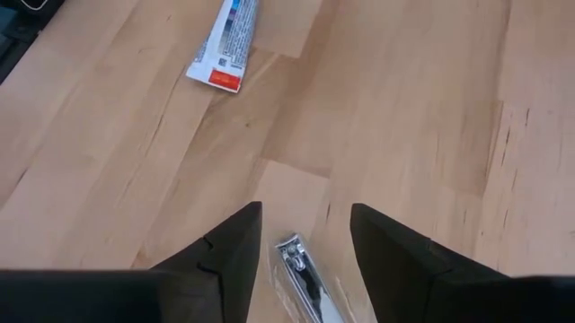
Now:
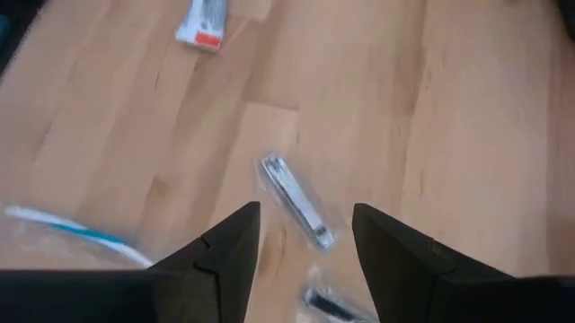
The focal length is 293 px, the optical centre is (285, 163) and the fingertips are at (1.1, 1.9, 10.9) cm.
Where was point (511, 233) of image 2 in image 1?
out of view
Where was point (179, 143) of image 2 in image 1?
[176, 205]
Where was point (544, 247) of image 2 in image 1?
out of view
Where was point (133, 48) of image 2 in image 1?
[136, 82]
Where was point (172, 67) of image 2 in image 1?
[179, 110]
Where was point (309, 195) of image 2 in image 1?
[335, 299]
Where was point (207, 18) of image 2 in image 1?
[227, 53]
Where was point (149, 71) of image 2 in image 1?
[151, 112]
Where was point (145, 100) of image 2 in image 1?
[142, 149]
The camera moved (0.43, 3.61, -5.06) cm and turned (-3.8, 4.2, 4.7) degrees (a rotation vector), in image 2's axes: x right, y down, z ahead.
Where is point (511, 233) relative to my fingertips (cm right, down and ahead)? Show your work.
Same point in image 1: out of view, so can't triangulate
Depth: about 21.0 cm
Right of the camera: about 16.5 cm
Down from the camera: about 5.1 cm
From the fingertips = (right, down, depth) - fingertips = (16.5, 5.1, 21.0) - (1.1, 1.9, 10.9) = (15.4, 3.2, 10.1) cm
Between the fingers? no
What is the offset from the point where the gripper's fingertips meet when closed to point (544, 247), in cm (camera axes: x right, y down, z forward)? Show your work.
Same point in image 1: out of view, so can't triangulate
Depth: about 20.9 cm
Right of the camera: about 18.8 cm
Down from the camera: about 6.0 cm
From the fingertips = (right, down, depth) - fingertips = (18.8, 6.0, 20.9) - (1.1, 1.9, 10.9) = (17.7, 4.1, 10.0) cm
Between the fingers? no
